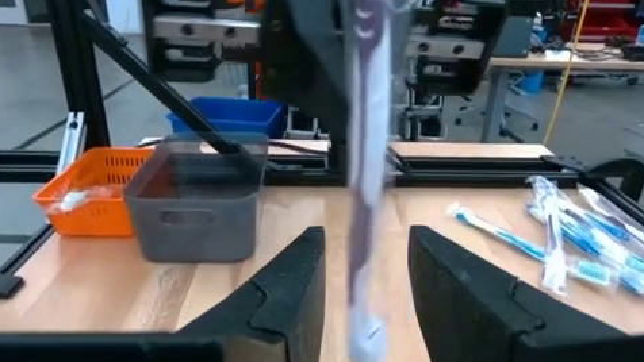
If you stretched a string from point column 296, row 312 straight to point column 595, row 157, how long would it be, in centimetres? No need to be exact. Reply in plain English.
The distance separating point column 296, row 312 and point column 595, row 157 is roughly 322 cm.

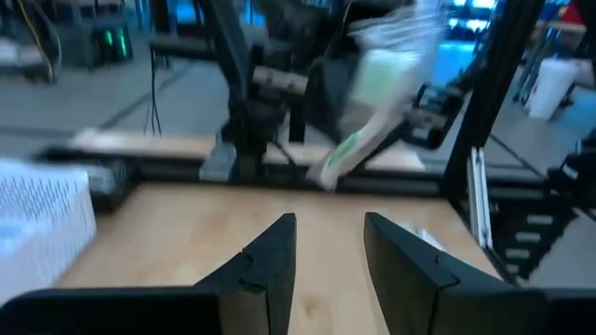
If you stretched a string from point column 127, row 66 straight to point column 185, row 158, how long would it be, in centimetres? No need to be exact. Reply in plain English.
The distance separating point column 127, row 66 and point column 185, row 158 is roughly 421 cm.

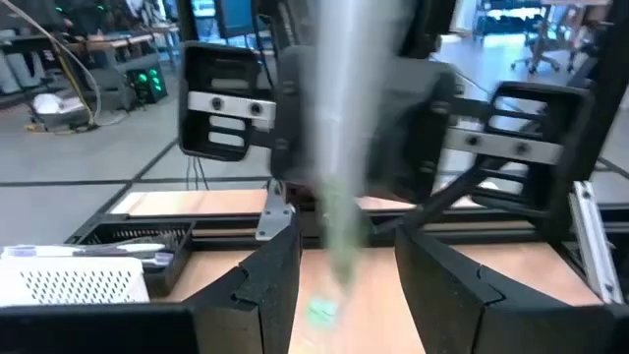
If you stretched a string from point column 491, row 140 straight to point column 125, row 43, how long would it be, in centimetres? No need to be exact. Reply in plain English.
The distance separating point column 491, row 140 and point column 125, row 43 is roughly 450 cm.

